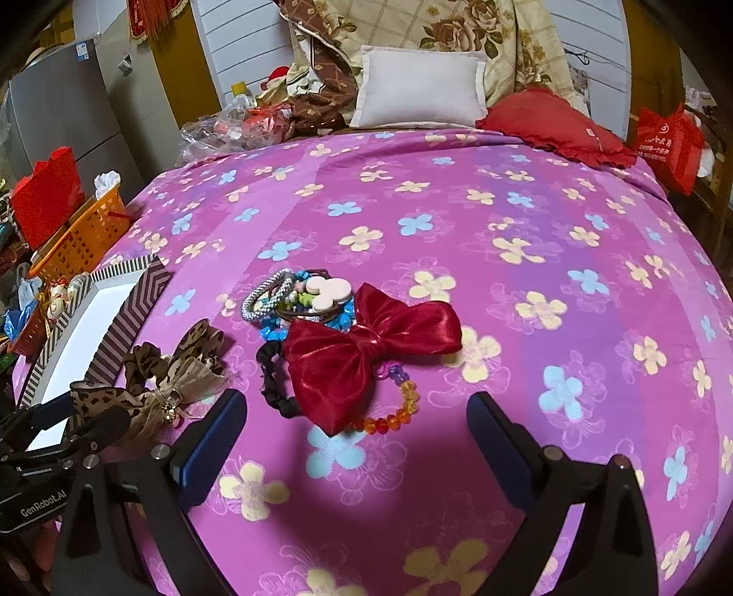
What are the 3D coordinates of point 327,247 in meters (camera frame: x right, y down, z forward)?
(-0.025, -0.065, 0.269)

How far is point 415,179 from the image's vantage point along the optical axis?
1.131 ft

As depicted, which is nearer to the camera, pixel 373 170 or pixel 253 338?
pixel 253 338

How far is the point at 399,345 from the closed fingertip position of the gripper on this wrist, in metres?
0.040

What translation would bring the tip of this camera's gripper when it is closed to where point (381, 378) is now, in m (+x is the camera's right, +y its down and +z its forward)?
(0.016, 0.004, 0.040)

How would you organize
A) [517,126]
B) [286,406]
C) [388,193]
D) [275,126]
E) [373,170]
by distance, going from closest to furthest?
[286,406] → [388,193] → [373,170] → [517,126] → [275,126]

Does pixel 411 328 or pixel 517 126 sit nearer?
pixel 411 328

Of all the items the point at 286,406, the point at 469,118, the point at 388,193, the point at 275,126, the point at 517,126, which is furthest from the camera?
the point at 275,126

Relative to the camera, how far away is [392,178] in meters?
0.355

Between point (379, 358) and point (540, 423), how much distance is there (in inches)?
4.38

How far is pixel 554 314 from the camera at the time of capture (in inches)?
6.87

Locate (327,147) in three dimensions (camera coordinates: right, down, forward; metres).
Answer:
(-0.051, -0.328, 0.483)

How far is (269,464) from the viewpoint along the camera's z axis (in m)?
0.145

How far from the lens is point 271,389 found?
16.4cm

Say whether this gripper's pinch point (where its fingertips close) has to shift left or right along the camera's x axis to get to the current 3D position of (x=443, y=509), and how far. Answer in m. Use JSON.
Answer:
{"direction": "right", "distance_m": 0.045}

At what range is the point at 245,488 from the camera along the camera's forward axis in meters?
0.136

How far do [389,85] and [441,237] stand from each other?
0.723 meters

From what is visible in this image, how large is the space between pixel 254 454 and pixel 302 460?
0.106 ft

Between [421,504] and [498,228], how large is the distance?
25.3 centimetres

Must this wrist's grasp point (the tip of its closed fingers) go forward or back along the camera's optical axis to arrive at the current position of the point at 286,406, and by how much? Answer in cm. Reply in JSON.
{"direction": "forward", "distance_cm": 2.9}

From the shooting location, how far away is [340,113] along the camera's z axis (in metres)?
0.708

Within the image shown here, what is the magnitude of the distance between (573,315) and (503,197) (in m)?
0.187

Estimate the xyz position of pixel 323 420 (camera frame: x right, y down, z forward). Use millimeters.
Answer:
(-15, 52, 131)

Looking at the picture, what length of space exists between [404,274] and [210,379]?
171mm

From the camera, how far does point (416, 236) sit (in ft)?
0.846

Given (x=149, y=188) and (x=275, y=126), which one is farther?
(x=275, y=126)

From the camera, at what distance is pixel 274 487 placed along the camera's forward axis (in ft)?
0.444
